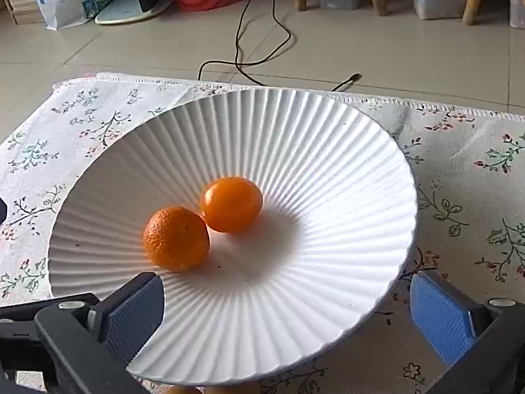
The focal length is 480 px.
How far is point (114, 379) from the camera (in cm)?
6.4
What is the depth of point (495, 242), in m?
0.26
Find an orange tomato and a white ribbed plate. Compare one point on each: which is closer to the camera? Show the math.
Orange tomato: at (231, 201), depth ~ 27.5 cm
White ribbed plate: at (281, 289), depth ~ 24.8 cm
Comparison: 24.8 < 27.5
Answer: white ribbed plate
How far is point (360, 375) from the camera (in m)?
0.21
